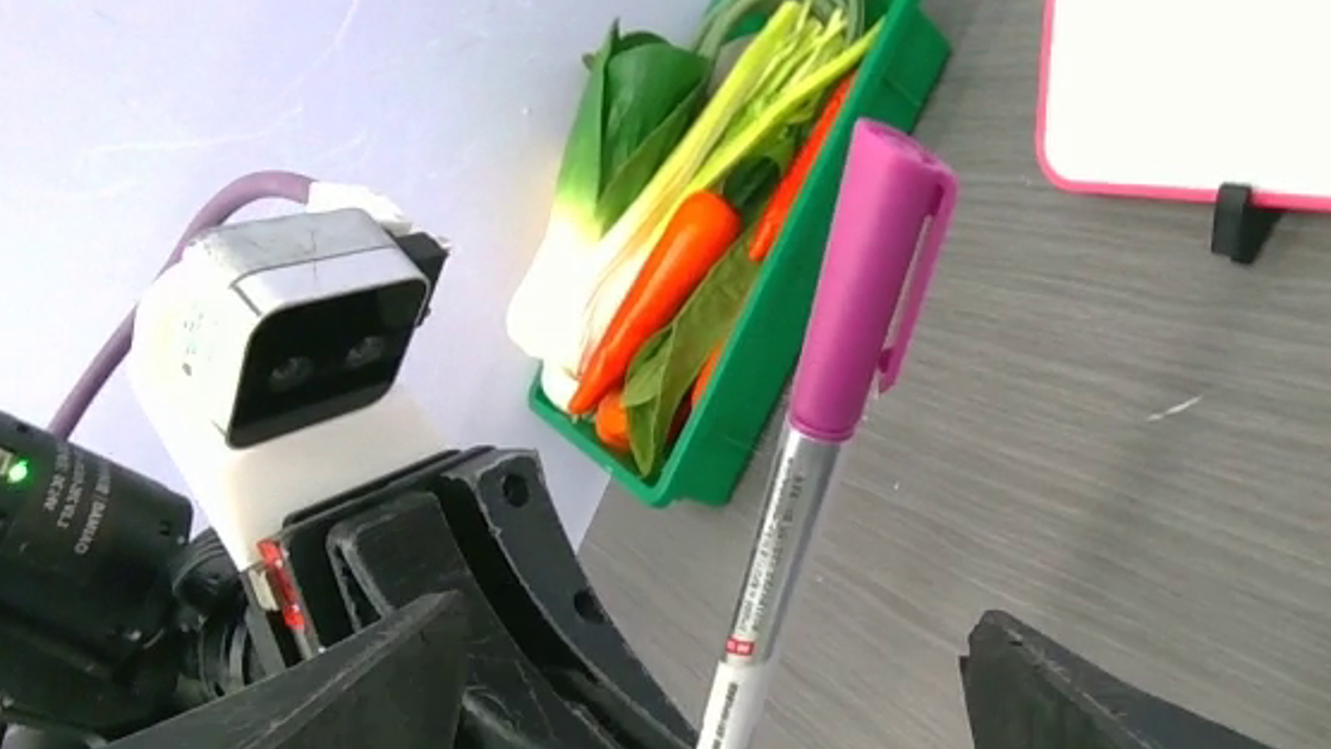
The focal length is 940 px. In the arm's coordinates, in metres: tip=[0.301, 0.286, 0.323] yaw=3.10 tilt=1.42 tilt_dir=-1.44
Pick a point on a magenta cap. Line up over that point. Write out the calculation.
Magenta cap: pixel (898, 192)
Where the gripper would land: (773, 641)
Gap right in the picture ≈ 0.058 m
Gap up in the picture ≈ 0.035 m
Picture right, in the arm's axes = (cos(yaw), sin(yaw)) = (cos(3.10), sin(3.10)) = (-0.999, 0.042)
Picture up, in the arm's axes = (-sin(yaw), cos(yaw)) = (-0.042, -0.999)
Move = gap right × picture right + gap up × picture up = 0.058 × (-0.999, 0.042) + 0.035 × (-0.042, -0.999) = (-0.059, -0.033) m
Target = tip + move = (0.301, 0.286) + (-0.059, -0.033) = (0.242, 0.253) m
Distance to move = √((-0.059)² + (-0.033)²) = 0.068 m
Lined up before moving (within 0.02 m)? 0.068 ≥ 0.02, so no
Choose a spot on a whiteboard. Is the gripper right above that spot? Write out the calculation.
Whiteboard: pixel (1308, 68)
Where the gripper would land: (773, 641)
Gap right in the picture ≈ 0.078 m
Gap up in the picture ≈ 0.268 m
Picture right, in the arm's axes = (cos(yaw), sin(yaw)) = (cos(3.10), sin(3.10)) = (-0.999, 0.042)
Picture up, in the arm's axes = (-sin(yaw), cos(yaw)) = (-0.042, -0.999)
Move = gap right × picture right + gap up × picture up = 0.078 × (-0.999, 0.042) + 0.268 × (-0.042, -0.999) = (-0.089, -0.264) m
Target = tip + move = (0.301, 0.286) + (-0.089, -0.264) = (0.212, 0.022) m
Distance to move = √((-0.089)² + (-0.264)²) = 0.279 m
Lined up (within 0.02 m)? 0.279 ≥ 0.02, so no
